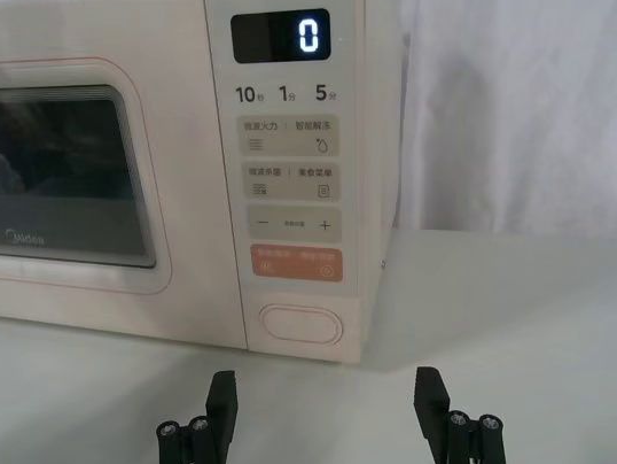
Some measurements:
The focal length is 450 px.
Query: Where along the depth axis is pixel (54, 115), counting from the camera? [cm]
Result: 29 centimeters
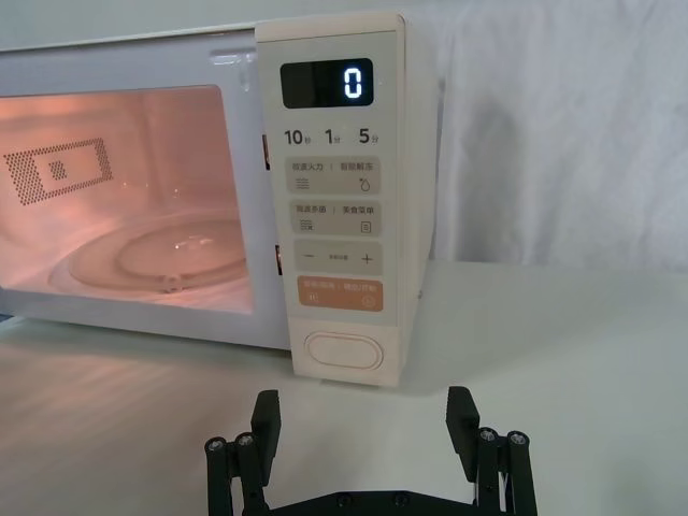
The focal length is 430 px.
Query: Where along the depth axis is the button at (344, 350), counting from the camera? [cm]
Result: 30 centimeters
